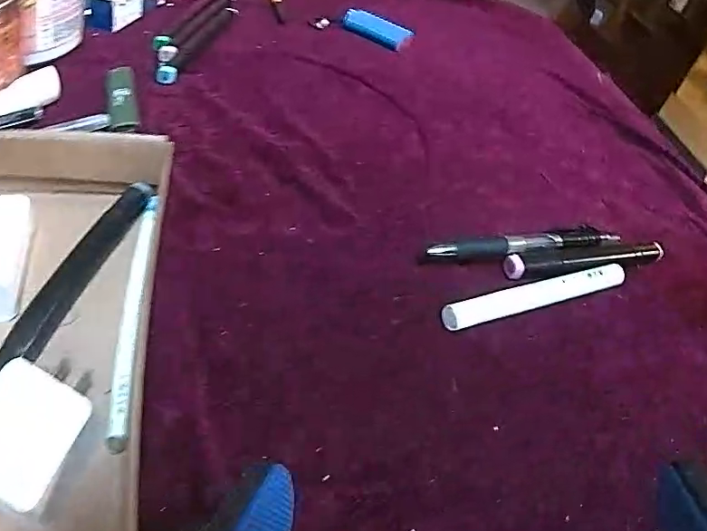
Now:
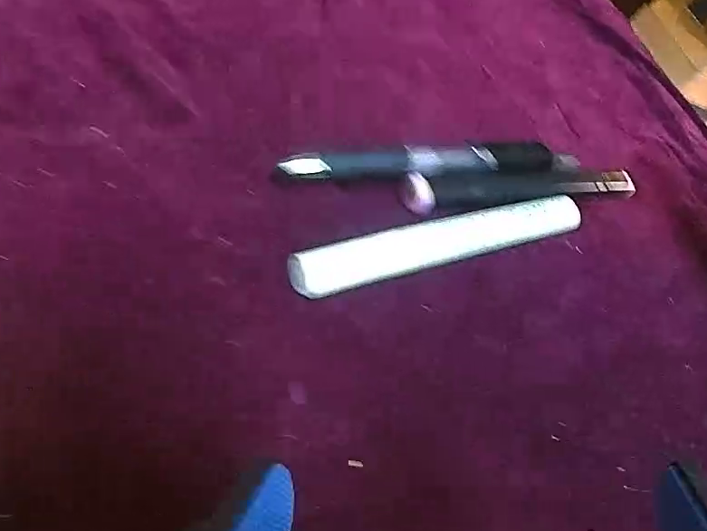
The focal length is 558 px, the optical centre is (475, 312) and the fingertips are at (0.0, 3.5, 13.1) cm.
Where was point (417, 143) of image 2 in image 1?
[507, 233]
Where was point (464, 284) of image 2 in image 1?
[552, 322]
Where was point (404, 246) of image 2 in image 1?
[511, 299]
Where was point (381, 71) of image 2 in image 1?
[472, 184]
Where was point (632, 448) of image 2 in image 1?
[678, 443]
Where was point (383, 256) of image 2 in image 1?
[499, 305]
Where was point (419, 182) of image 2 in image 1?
[515, 259]
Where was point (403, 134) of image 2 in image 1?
[496, 228]
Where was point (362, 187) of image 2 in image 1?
[477, 264]
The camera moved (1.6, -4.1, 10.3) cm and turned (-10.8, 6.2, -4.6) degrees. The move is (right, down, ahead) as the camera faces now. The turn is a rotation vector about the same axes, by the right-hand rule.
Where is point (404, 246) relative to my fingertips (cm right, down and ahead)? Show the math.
Same point in image 1: (511, 299)
Lens distortion: small
Corrected for the turn = (511, 299) rotated by (10.8, -6.2, 4.6) degrees = (456, 193)
Parallax in y = 193 - 246 = -53 px
Pixels from centre = 193 - 312 = -119 px
Depth = (focal length * move down - pixels from centre * move ahead) / parallax = (558 * (-4.1) - (-119) * 10.3) / (-53) = (-2287.8 - (-1225.7)) / (-53) = -1062.1 / (-53) = 20.0 cm
Right of the camera = (x - centre x) * depth / focal length = (404 - 475) * 20.0 / 558 = -2.5 cm
Down from the camera = (y - centre y) * depth / focal length = (246 - 312) * 20.0 / 558 = -2.4 cm
Offset = (right, down, depth) - fingertips = (-2.5, -2.4, 20.0) - (0.0, 3.5, 13.1) = (-2.5, -5.9, 6.9) cm
If I closed now, would that point be between the fingertips? no
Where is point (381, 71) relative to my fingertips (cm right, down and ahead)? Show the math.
Same point in image 1: (472, 184)
Lens distortion: too large to triangulate
Estimated depth ~ 26.6 cm
Right of the camera ~ -4.8 cm
Down from the camera ~ -12.4 cm
Offset = (right, down, depth) - fingertips = (-4.8, -12.4, 26.6) - (0.0, 3.5, 13.1) = (-4.8, -15.9, 13.5) cm
If I closed now, would that point be between the fingertips? no
